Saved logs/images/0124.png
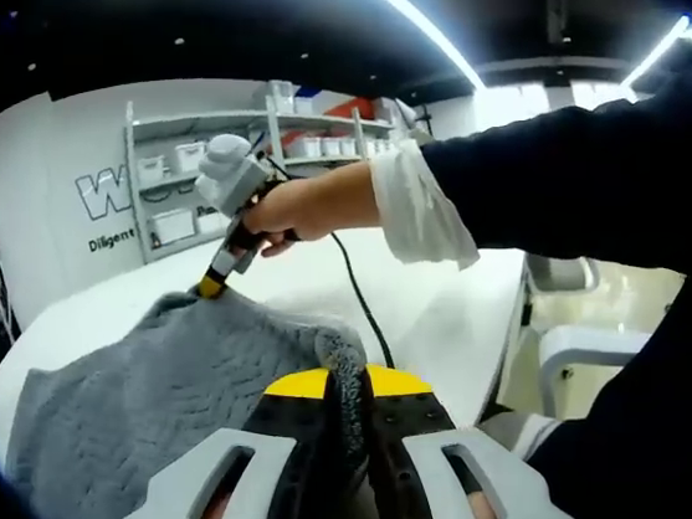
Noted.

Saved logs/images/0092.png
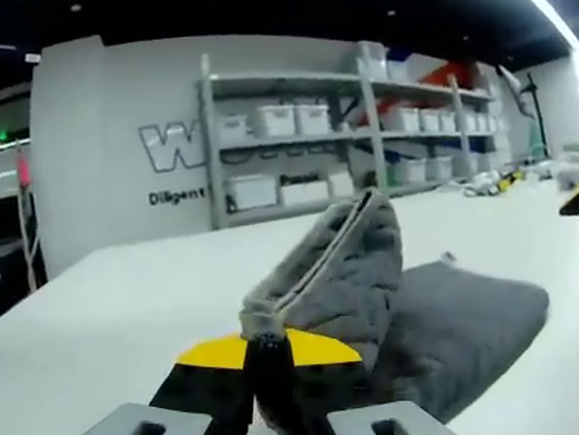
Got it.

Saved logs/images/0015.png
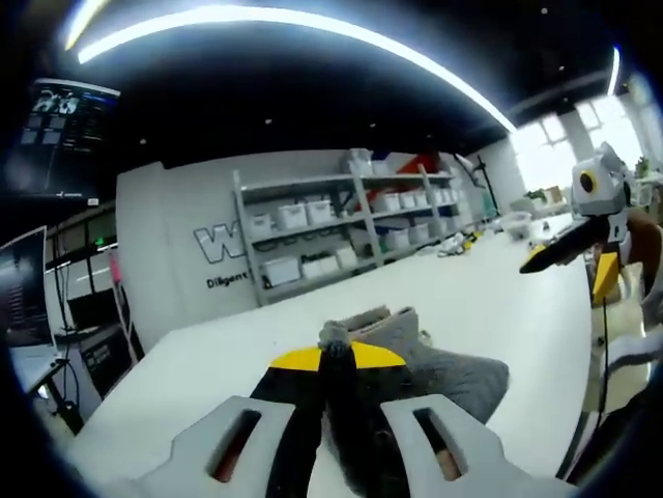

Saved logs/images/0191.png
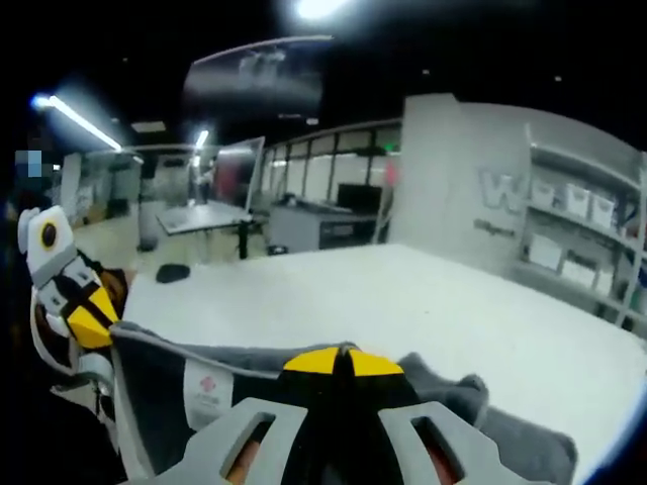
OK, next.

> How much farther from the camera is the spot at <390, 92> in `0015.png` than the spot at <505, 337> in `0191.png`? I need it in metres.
2.04
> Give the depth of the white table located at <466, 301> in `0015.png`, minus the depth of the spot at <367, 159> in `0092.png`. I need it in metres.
-2.89
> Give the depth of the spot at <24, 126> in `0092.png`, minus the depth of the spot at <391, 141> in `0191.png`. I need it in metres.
-1.08
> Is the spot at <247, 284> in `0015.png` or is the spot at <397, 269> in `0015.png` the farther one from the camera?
spot at <247, 284> in `0015.png`
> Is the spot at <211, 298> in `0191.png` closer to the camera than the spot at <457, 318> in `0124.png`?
no
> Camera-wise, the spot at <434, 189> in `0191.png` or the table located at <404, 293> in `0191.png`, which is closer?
table located at <404, 293> in `0191.png`
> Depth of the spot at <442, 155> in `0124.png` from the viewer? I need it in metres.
0.20
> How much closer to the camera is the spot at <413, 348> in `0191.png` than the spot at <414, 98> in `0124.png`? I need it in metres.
4.51
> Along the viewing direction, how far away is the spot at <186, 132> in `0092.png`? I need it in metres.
2.66
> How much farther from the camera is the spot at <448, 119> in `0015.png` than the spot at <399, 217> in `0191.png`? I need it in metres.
0.49
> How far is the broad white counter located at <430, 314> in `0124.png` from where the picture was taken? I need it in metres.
0.25
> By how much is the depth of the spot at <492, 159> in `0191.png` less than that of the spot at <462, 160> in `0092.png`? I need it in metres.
1.44
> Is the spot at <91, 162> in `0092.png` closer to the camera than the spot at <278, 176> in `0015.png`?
yes
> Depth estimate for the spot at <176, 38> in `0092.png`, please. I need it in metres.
2.55
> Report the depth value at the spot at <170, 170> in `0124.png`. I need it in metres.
1.91
